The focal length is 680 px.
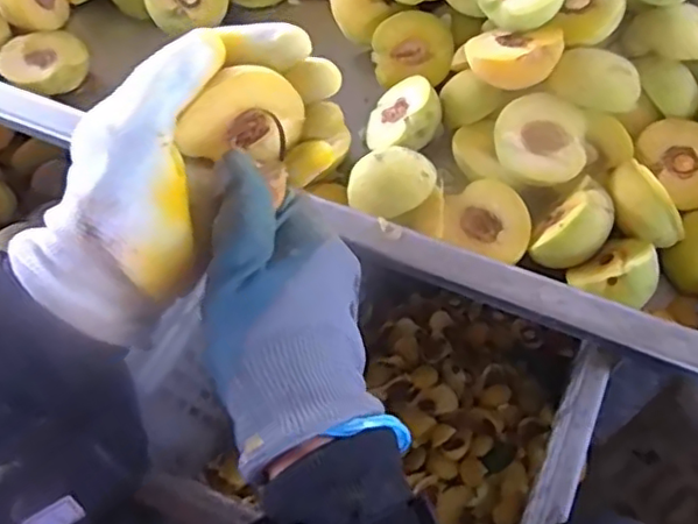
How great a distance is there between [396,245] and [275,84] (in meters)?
0.114

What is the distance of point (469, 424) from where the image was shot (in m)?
0.718

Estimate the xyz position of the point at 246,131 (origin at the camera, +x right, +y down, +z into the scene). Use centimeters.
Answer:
(-4.9, -6.5, 33.8)

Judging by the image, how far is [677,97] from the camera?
1.346 ft

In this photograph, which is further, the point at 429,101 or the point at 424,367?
the point at 424,367

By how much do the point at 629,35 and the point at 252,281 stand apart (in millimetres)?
308

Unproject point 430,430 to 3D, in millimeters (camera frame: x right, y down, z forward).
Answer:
(86, 171, 711)

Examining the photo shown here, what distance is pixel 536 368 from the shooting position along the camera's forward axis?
771 mm

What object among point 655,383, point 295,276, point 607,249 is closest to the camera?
point 295,276

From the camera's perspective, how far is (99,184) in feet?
0.964

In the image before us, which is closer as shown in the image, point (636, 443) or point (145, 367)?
point (145, 367)

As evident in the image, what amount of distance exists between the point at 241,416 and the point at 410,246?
13.7cm

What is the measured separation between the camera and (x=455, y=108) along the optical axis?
447 mm

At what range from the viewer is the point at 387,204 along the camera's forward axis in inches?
15.98

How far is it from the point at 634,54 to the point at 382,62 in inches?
6.97

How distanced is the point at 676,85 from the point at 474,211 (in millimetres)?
160

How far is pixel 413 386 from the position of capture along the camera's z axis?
730 millimetres

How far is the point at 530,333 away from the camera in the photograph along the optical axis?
2.628ft

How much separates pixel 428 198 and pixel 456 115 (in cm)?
7.8

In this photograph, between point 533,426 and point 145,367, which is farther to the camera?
point 533,426

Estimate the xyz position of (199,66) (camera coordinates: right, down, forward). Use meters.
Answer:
(-0.066, -0.088, 0.310)

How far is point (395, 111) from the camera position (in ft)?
1.481

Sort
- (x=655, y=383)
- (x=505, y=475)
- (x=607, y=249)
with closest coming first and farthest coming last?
(x=607, y=249) < (x=655, y=383) < (x=505, y=475)
